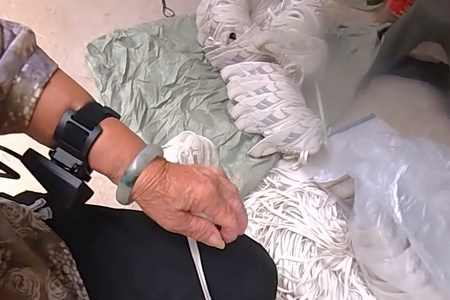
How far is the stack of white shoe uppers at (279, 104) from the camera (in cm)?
93.3
